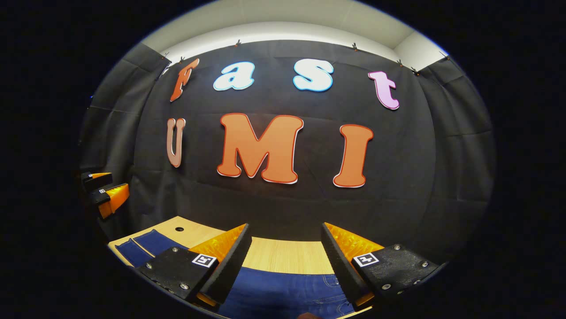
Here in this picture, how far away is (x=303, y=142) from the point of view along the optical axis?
528mm

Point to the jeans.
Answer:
[283, 294]

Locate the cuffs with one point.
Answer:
(143, 247)

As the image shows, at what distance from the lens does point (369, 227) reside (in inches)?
23.64

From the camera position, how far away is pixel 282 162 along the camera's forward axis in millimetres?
543

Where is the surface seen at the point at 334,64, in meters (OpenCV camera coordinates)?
(0.225, -0.503, 0.461)

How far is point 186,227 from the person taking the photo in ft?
1.948

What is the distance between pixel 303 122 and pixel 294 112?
54 millimetres

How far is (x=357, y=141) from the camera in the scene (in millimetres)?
515

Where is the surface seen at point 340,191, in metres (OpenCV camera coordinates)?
(0.238, 0.135, 0.559)

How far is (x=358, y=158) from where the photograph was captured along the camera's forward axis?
0.527m

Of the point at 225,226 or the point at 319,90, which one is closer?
the point at 319,90

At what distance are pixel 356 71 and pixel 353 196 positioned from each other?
2.141 feet

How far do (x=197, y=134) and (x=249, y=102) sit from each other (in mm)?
283

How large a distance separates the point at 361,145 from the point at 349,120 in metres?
0.124

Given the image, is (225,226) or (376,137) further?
(225,226)

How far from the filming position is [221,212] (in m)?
0.615

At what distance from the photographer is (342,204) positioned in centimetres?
57.3

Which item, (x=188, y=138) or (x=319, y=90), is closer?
(x=319, y=90)
